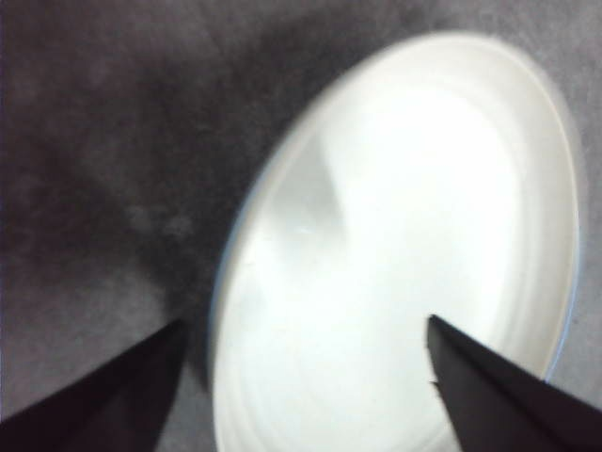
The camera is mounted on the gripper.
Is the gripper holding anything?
The dark fingers are apart with the dish's rim between them, but they don't clearly grip it.
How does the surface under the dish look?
It is dark grey with a mottled, speckled look.
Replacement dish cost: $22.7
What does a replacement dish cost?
$22.7
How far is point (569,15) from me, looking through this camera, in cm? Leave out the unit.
22.9
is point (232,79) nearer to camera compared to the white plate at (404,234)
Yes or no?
yes
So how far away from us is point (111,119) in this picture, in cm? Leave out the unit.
13.3
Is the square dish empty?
The dish looks empty, but it is rounded rather than square.
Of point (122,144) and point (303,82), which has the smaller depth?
point (122,144)
